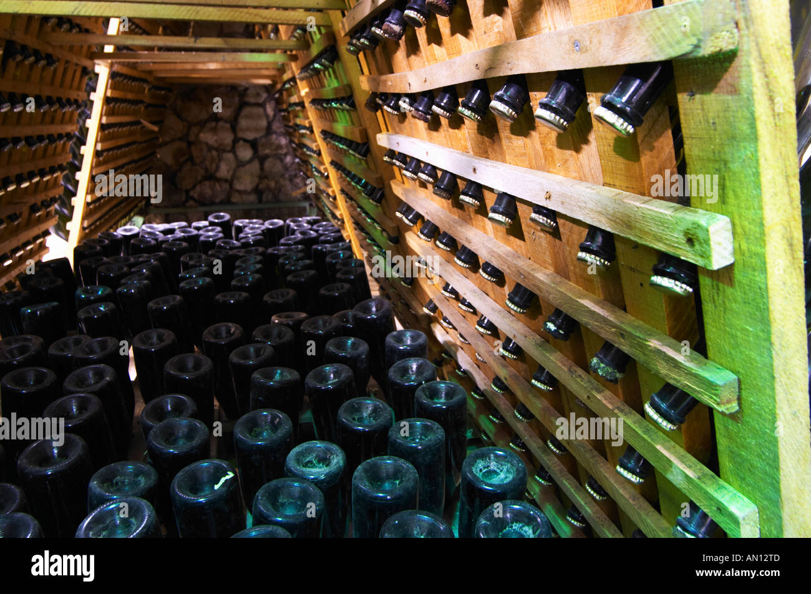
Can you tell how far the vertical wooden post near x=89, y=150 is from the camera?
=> Its depth is about 4.236 m.
